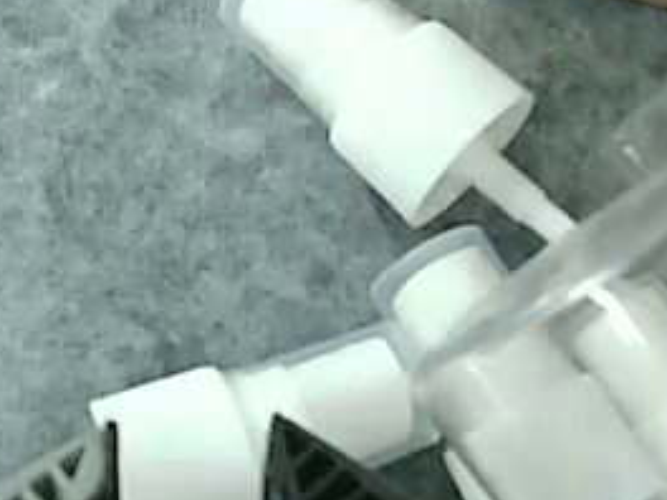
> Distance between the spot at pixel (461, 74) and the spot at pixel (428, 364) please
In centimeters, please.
I'd say 4.0 cm.
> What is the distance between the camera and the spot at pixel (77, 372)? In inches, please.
The depth is 6.3 in.
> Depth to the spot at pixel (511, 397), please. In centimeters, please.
The spot at pixel (511, 397) sits about 14.8 cm away.
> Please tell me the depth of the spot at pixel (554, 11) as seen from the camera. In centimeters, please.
Roughly 18.3 cm.
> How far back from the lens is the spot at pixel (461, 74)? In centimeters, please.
About 15.8 cm from the camera.
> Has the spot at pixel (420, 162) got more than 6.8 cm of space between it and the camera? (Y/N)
Y
